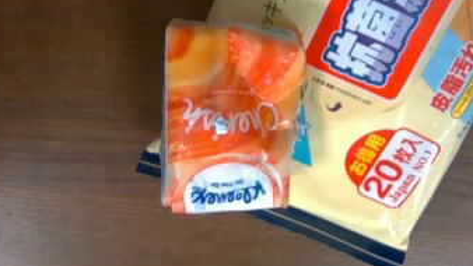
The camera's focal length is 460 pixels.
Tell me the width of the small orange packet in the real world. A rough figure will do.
5 centimetres wide.
